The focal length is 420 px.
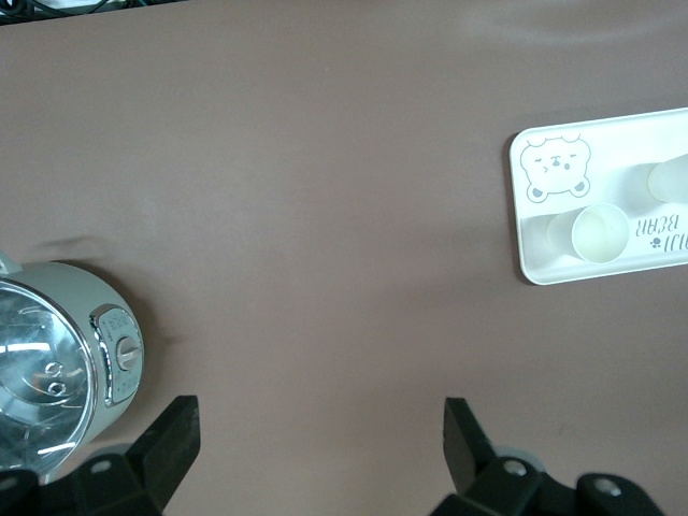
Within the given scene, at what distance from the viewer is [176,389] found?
0.600 meters

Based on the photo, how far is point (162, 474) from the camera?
12.1 cm

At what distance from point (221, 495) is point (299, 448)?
136 millimetres

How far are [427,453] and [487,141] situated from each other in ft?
1.523

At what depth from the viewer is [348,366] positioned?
1.987ft

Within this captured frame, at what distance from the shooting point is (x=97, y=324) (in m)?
0.485

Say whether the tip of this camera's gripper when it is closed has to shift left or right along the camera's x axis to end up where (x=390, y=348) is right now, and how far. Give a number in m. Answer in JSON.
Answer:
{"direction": "right", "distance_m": 0.073}

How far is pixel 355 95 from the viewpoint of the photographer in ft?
1.880

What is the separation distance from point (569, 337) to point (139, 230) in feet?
2.098

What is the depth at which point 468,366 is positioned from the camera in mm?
612

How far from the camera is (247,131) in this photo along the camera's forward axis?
572 mm

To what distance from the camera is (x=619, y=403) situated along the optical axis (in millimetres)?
626

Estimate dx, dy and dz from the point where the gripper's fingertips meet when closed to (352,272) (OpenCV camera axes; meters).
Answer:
(0.017, -0.048, 0.430)

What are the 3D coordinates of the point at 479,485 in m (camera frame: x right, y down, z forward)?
(0.032, 0.055, 0.101)

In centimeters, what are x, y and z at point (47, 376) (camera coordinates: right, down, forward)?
(-38.2, 14.5, 52.6)

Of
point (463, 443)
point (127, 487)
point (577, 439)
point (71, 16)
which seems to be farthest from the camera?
point (577, 439)

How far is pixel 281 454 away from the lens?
0.614 m

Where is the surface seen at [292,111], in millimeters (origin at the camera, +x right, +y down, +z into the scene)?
(-75, -208, 572)

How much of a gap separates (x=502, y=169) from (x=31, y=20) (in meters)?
0.674

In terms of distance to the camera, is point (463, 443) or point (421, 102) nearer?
point (463, 443)

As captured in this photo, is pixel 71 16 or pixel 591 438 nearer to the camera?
pixel 71 16

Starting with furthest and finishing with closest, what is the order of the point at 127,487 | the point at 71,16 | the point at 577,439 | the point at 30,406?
the point at 577,439 > the point at 71,16 > the point at 30,406 > the point at 127,487

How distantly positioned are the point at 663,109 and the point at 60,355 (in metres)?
0.889

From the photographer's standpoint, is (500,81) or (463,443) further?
(500,81)

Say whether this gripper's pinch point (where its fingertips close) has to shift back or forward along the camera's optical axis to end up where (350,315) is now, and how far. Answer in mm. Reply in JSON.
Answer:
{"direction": "forward", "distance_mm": 435}

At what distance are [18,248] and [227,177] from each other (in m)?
0.307

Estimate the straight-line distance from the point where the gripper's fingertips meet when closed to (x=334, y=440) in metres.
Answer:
0.493
